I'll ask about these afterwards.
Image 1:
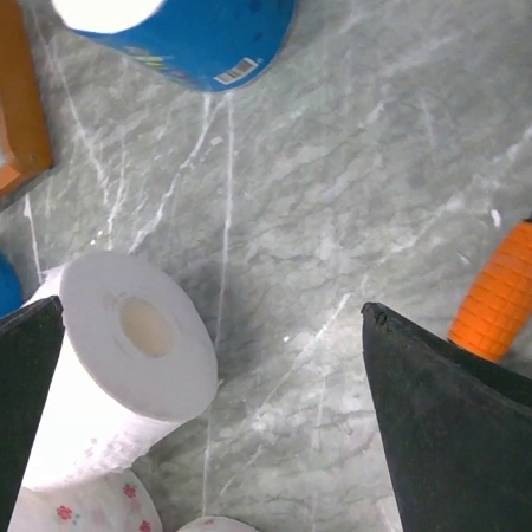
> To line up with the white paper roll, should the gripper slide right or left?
Left
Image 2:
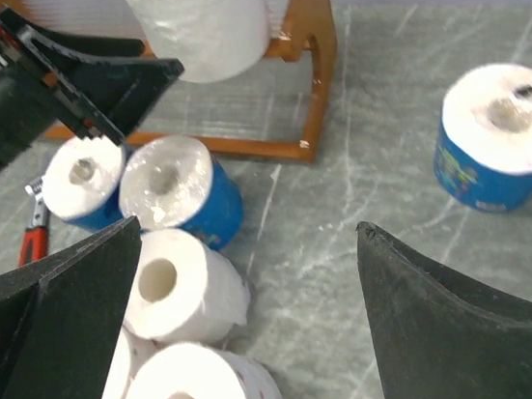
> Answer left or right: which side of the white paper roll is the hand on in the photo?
Left
